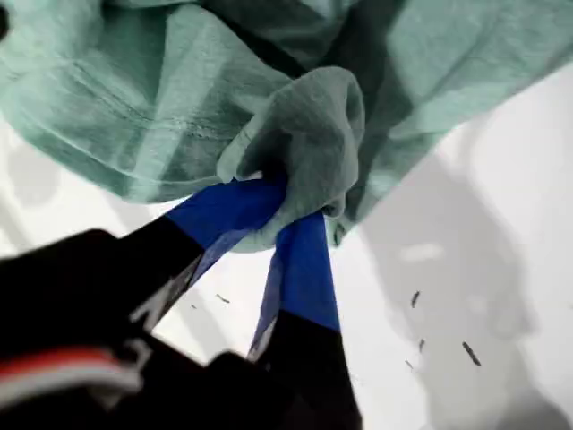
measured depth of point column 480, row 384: 24.8 centimeters
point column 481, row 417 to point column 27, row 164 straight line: 34.4 centimeters
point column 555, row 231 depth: 18.9 centimeters
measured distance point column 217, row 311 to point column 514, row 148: 21.6 centimeters
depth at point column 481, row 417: 25.9 centimeters
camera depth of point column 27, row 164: 32.1 centimeters
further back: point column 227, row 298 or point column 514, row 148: Point column 227, row 298
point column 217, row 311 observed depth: 31.2 centimeters
